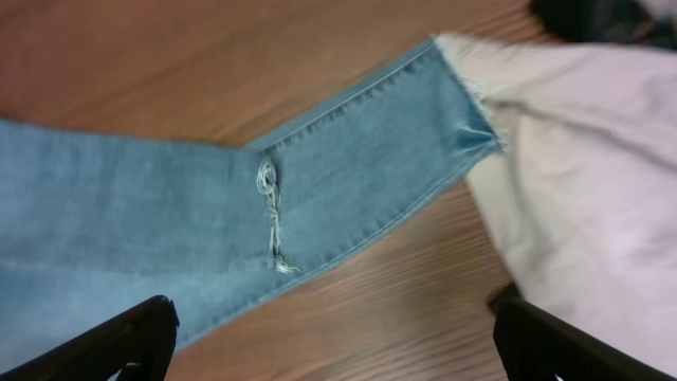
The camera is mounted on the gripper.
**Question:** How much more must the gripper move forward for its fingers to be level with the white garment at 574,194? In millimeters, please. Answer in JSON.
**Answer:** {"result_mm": 198}

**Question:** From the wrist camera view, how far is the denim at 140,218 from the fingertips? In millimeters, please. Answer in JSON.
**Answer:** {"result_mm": 394}

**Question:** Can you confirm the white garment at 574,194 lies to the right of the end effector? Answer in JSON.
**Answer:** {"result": true}

